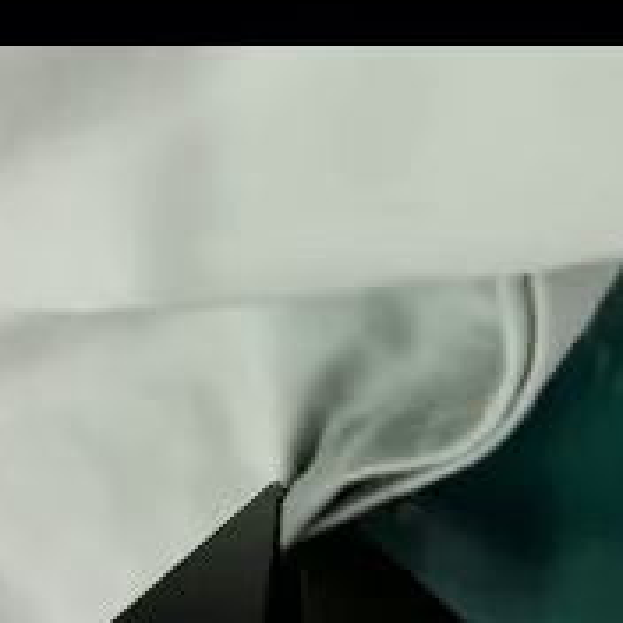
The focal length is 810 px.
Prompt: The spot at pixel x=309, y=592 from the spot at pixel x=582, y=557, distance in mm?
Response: 66 mm

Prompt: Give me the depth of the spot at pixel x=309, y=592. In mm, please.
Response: 126 mm

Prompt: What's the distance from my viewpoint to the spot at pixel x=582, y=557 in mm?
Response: 163 mm

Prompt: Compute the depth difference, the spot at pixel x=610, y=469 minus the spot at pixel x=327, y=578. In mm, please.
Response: 33 mm

